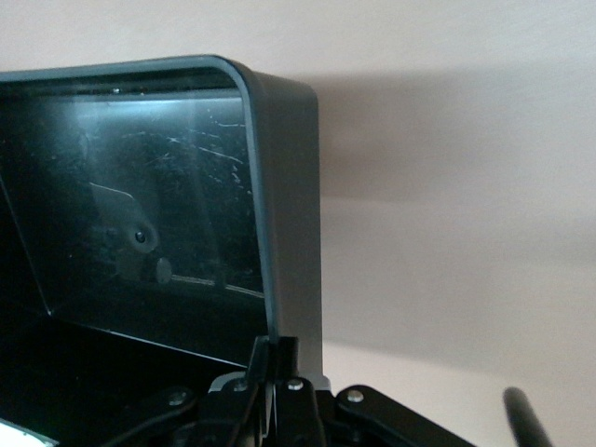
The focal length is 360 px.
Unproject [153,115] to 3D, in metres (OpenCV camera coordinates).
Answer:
(-0.097, -0.073, 0.237)

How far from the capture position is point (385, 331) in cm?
36.0

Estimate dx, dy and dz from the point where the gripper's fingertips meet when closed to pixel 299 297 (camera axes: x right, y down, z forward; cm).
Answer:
(1.0, -2.4, 1.4)

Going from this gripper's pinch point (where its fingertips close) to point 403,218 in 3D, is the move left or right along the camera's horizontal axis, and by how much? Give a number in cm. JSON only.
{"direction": "right", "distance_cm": 9.9}

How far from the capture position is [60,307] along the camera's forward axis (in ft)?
1.12

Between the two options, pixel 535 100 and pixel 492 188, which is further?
pixel 492 188

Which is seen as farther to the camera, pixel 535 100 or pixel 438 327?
pixel 438 327

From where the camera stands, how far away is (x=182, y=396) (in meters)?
0.11

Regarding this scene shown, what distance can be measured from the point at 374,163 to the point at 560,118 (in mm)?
129

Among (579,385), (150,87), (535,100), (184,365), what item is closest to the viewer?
(150,87)

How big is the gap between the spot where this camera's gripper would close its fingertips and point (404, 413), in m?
0.07

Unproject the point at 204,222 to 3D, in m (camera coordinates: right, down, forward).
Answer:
(-0.069, -0.002, 0.260)

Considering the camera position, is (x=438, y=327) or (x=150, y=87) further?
(x=438, y=327)

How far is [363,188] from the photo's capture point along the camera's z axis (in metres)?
0.31

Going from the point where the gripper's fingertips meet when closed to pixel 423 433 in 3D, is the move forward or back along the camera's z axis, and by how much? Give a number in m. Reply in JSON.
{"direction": "back", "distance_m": 0.072}

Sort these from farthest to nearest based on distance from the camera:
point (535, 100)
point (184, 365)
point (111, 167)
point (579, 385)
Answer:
1. point (579, 385)
2. point (184, 365)
3. point (111, 167)
4. point (535, 100)

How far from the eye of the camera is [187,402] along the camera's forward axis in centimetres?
10.8

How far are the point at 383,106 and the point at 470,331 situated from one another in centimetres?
21.5

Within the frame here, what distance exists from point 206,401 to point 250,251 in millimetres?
150

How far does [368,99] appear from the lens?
280 millimetres

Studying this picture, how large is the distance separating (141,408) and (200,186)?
0.17 metres

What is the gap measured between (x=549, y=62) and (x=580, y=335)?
218mm

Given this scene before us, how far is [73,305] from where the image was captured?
335mm

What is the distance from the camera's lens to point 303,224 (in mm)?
179

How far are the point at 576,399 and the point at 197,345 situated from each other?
1.097 feet

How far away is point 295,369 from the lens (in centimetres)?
13.2

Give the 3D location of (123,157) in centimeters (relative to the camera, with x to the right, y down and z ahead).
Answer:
(-12.9, -4.9, 26.2)
